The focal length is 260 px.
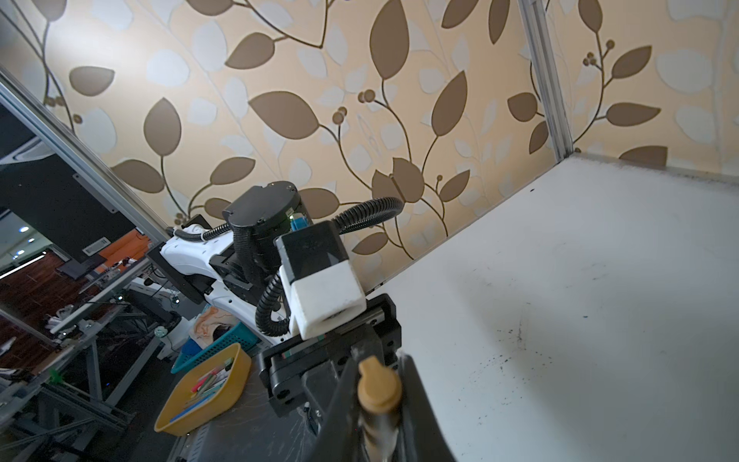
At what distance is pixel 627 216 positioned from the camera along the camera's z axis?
19.26 inches

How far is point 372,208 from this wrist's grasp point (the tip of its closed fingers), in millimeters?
105

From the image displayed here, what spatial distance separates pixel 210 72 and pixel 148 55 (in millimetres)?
112

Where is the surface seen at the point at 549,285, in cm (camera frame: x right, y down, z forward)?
(30.9, 10.3, 47.0)

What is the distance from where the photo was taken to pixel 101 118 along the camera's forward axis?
545mm

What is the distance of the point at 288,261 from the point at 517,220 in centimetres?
64.1

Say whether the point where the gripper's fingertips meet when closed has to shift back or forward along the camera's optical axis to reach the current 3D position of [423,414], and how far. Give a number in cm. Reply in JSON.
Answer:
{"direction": "back", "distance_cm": 2.8}

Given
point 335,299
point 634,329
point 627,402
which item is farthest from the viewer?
point 634,329

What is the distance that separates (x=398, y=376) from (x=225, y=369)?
0.884 meters

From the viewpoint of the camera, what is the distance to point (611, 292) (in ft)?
1.335

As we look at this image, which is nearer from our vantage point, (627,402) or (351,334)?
(351,334)

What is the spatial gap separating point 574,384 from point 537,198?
436mm

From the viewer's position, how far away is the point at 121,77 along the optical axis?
1.731ft

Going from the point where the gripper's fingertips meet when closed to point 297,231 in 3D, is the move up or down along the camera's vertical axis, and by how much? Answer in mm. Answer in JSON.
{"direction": "up", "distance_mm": 47}

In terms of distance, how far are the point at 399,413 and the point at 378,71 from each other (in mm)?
669

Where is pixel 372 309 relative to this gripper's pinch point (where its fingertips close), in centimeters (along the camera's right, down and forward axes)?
(-0.4, 1.2, 10.8)

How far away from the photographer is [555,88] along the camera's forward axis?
0.682 meters

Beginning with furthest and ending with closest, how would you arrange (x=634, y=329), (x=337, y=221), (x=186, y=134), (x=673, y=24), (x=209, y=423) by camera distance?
1. (x=209, y=423)
2. (x=186, y=134)
3. (x=673, y=24)
4. (x=634, y=329)
5. (x=337, y=221)

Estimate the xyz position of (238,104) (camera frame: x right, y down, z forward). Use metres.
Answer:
(-0.317, -0.255, 0.583)

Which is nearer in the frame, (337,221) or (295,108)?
(337,221)

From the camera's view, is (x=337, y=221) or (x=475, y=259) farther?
(x=475, y=259)

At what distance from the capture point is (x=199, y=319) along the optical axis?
2.770ft

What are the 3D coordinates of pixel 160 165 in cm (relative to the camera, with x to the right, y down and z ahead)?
(-50.5, -12.8, 59.6)

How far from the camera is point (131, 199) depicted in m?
0.594

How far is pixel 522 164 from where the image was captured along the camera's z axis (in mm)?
780

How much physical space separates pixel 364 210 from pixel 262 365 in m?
0.116

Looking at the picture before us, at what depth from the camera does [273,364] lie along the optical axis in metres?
0.167
